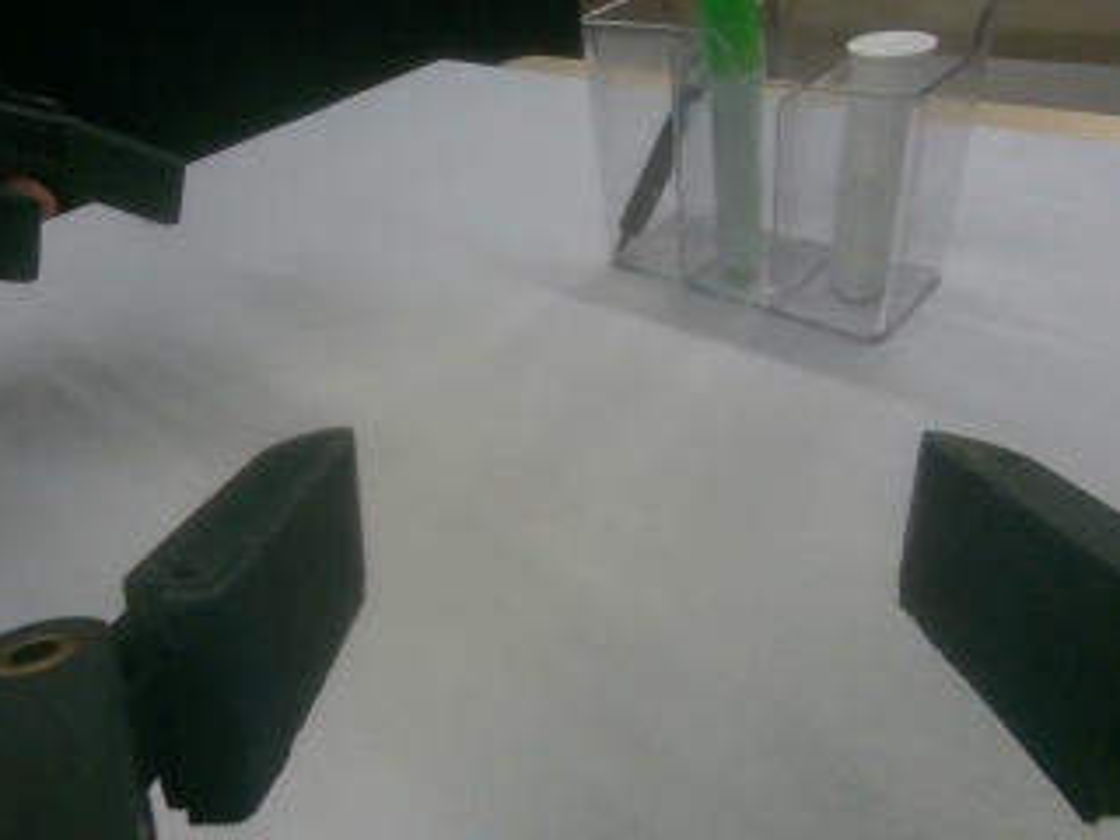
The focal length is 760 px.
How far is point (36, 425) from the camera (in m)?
0.30
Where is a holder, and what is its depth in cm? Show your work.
Pixel: (782, 166)
Edges: (603, 169), (960, 169)
Size in the image = 960 - 603 = 357 px
True size ~ 12.9 cm
Depth = focal length * true size / size in the image = 760 * 12.9 / 357 = 27.5 cm
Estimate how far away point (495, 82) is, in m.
0.58
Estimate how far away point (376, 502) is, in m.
0.24
